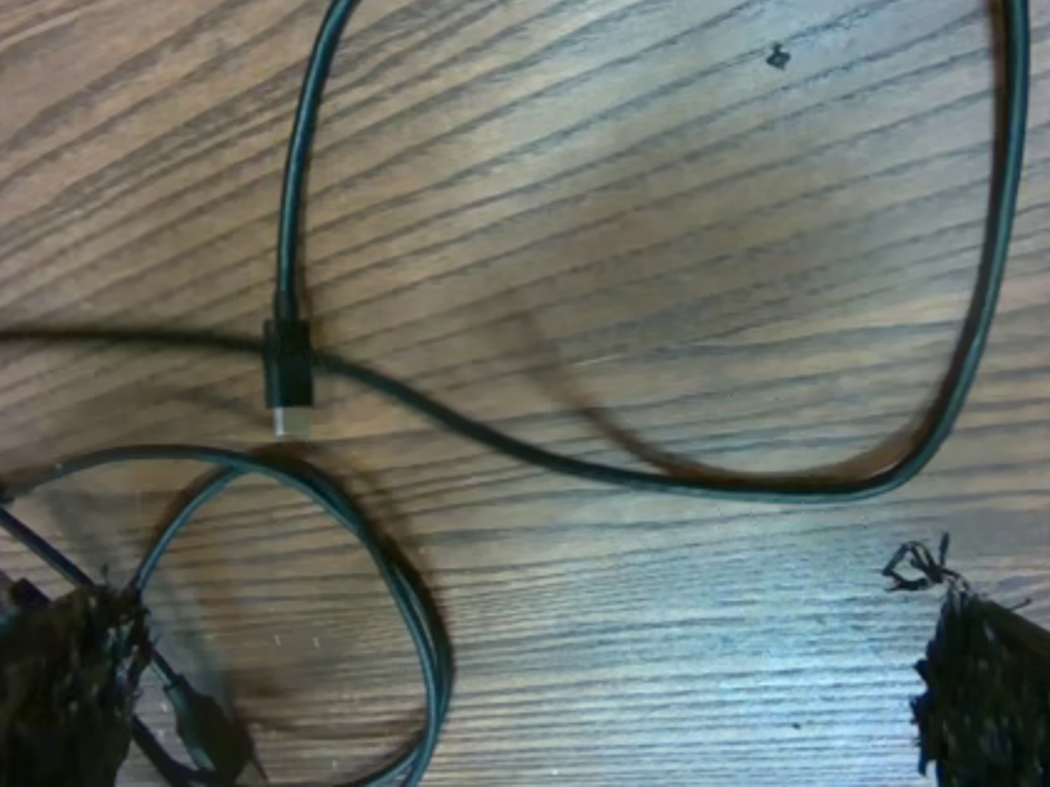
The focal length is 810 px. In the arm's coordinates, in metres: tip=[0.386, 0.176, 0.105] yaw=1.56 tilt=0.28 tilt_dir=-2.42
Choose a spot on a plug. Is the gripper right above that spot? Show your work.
Plug: pixel (289, 378)
Going straight down, the gripper lands at: (628, 379)
Offset right in the picture ~ -0.089 m
Offset up in the picture ~ -0.003 m
Picture right, in the arm's axes = (cos(yaw), sin(yaw)) = (cos(1.56), sin(1.56)) = (0.011, 1.000)
Picture up, in the arm's axes = (-sin(yaw), cos(yaw)) = (-1.000, 0.011)
Move = offset right * picture right + offset up * picture up = -0.089 * (0.011, 1.000) + (-0.003) * (-1.000, 0.011) = (0.002, -0.089) m
New position = tip + move = (0.386, 0.176) + (0.002, -0.089) = (0.388, 0.087) m
Length of the move = sqrt(0.002**2 + (-0.089)**2) = 0.089 m
Lined up (within 0.02 m)? 0.089 >= 0.02, so no
